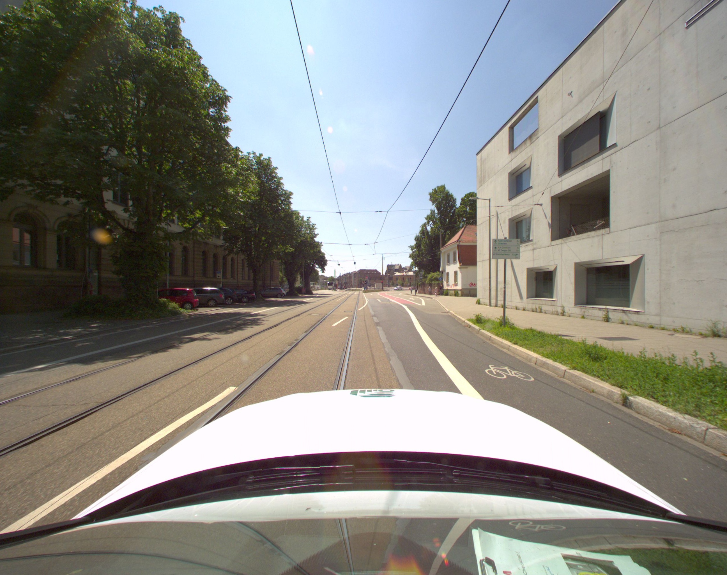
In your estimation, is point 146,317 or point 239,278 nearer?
point 146,317

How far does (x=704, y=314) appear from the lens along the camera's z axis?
27.2ft

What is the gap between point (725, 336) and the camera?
25.6ft

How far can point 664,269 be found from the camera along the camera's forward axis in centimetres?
938

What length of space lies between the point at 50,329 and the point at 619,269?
22099 millimetres

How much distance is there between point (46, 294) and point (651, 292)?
29.1 m

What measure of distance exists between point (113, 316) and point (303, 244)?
32.5 m

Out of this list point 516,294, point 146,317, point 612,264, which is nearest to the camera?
point 612,264

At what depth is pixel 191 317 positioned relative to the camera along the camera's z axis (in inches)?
526

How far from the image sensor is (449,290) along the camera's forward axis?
4401 centimetres

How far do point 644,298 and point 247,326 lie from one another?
576 inches

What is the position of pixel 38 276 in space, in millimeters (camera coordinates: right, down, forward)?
(-18353, -491, 15106)

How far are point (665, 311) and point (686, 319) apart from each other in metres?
0.66

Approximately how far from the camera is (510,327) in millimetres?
9913

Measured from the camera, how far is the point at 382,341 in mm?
7471

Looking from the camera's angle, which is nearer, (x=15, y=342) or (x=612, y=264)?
(x=15, y=342)

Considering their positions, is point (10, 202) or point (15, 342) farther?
point (10, 202)

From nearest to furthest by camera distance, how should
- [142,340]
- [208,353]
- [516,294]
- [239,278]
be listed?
[208,353]
[142,340]
[516,294]
[239,278]

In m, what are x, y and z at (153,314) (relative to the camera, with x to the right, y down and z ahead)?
(-10.99, 1.43, 13.88)

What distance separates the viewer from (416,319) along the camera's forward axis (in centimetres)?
1366

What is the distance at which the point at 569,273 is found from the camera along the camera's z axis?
1371 centimetres

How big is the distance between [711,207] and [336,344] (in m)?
11.8

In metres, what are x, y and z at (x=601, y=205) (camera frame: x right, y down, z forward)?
(13.04, -4.41, 15.25)
